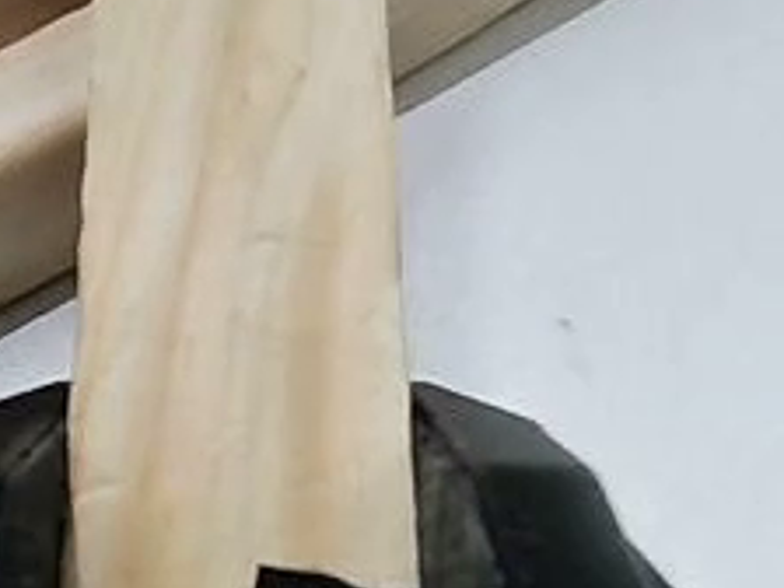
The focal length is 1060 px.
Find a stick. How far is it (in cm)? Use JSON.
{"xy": [243, 386], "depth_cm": 8.5}
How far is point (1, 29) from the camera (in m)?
0.114
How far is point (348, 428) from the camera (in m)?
0.083
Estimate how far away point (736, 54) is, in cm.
11.6
